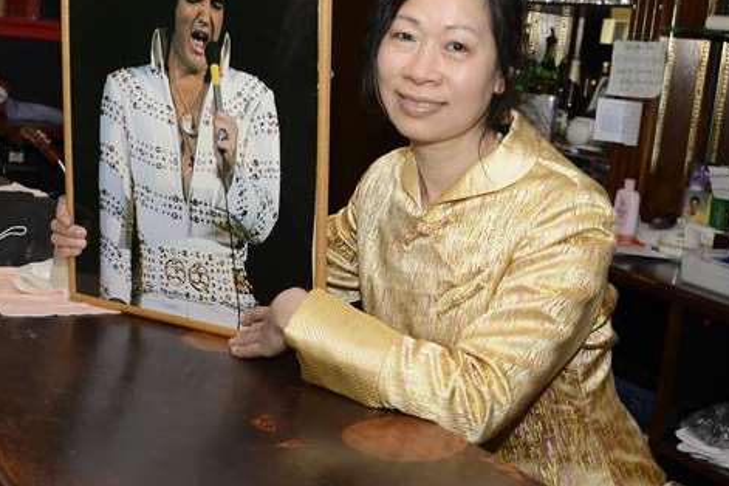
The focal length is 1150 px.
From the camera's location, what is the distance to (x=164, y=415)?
136 centimetres

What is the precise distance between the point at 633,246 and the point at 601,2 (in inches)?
34.9

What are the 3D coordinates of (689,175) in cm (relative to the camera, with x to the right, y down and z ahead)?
(101, -21, 359)

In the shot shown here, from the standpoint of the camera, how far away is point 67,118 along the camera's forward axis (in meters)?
1.85

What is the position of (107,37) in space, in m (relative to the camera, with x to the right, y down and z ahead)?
(-0.40, -0.32, 1.77)

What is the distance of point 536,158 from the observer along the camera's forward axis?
5.80 ft

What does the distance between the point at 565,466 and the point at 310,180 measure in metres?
0.64

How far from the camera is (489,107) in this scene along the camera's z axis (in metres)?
1.79

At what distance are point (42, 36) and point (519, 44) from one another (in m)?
5.05

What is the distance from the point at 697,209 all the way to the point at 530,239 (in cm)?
193

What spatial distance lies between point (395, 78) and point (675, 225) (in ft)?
6.63

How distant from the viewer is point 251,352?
164 centimetres

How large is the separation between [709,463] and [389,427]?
1.53m

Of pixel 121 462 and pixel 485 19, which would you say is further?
pixel 485 19

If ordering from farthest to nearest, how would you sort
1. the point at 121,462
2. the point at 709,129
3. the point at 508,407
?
the point at 709,129 → the point at 508,407 → the point at 121,462

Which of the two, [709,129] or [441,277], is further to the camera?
[709,129]

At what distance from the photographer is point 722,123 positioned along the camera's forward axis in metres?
3.61

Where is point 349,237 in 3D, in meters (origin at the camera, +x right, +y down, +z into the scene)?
(-0.03, -0.01, 2.09)

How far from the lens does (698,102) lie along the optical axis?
3555 millimetres

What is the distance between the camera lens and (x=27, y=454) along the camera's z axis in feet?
3.94

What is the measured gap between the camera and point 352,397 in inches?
59.6

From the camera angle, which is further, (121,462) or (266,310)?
(266,310)

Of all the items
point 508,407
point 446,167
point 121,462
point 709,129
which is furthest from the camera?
point 709,129
